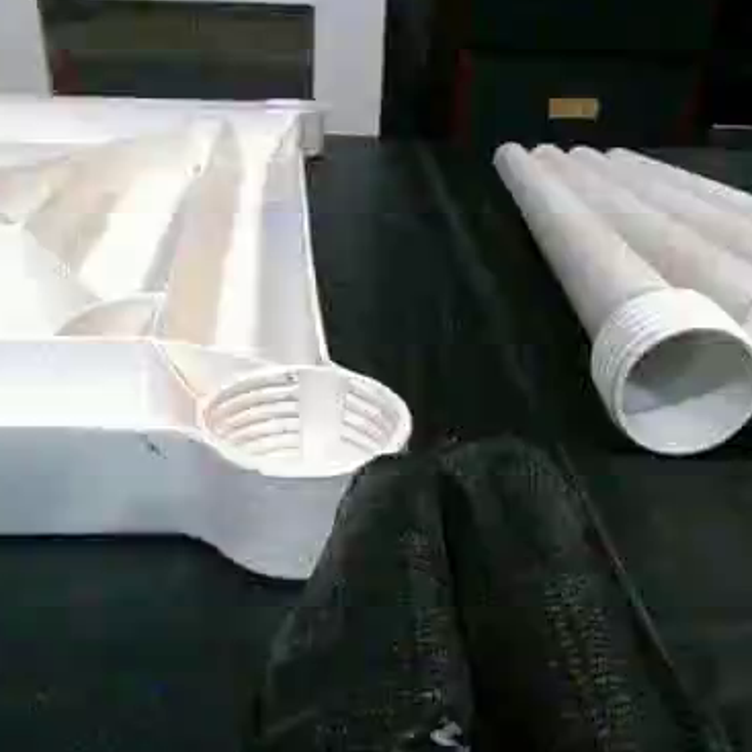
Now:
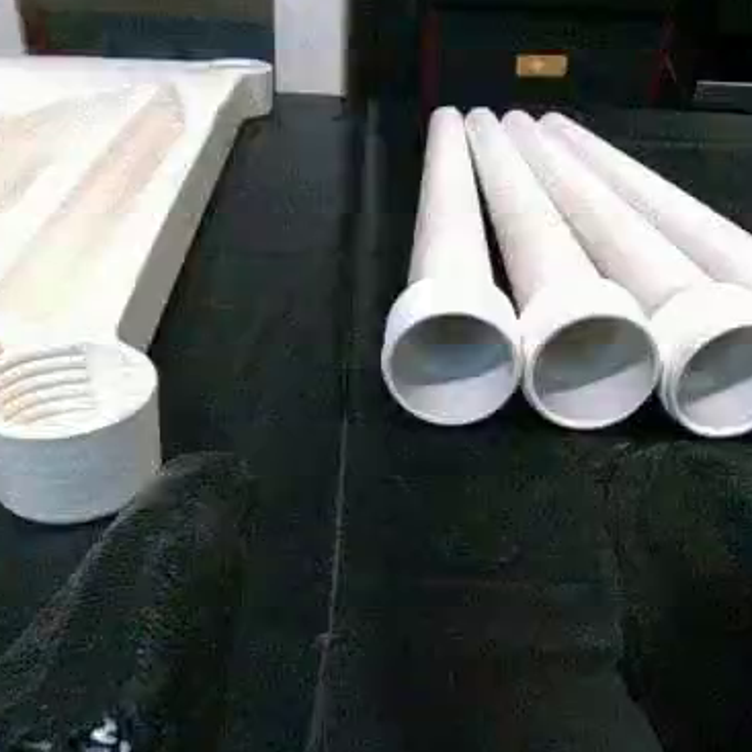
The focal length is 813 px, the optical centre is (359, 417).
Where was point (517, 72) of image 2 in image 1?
[550, 115]
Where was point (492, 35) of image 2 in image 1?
[527, 79]
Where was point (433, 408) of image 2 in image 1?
[659, 438]
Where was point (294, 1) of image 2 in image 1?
[333, 44]
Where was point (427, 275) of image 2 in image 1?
[631, 293]
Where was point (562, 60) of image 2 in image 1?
[594, 103]
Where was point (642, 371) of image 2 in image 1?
out of view
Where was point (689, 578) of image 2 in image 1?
on the gripper
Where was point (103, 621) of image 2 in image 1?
on the gripper
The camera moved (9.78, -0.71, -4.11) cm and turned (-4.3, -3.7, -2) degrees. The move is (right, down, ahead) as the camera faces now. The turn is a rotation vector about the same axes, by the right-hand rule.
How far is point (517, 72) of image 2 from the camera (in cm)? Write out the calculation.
Match in image 1: (550, 115)
Lens distortion: small
Without the rotation = (550, 115) rotated by (4.3, 3.7, 2) degrees = (626, 45)
Shift in x = 626 − 517 = 109 px
Pixels from centre = 626 − 359 = 267 px
Depth = (focal length × move right − pixels from centre × move ahead) / shift = (813 × 9.78 − 267 × (-4.11)) / 109 = (7951.14 − (-1097.37)) / 109 = 9048.51 / 109 = 83.0 cm
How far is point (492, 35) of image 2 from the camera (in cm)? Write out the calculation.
Match in image 1: (527, 79)
Lens distortion: small
Without the rotation = (527, 79) rotated by (4.3, 3.7, 2) degrees = (603, 6)
Shift in x = 603 − 492 = 111 px
Pixels from centre = 603 − 359 = 244 px
Depth = (focal length × move right − pixels from centre × move ahead) / shift = (813 × 9.78 − 244 × (-4.11)) / 111 = (7951.14 − (-1002.84)) / 111 = 8953.98 / 111 = 80.7 cm
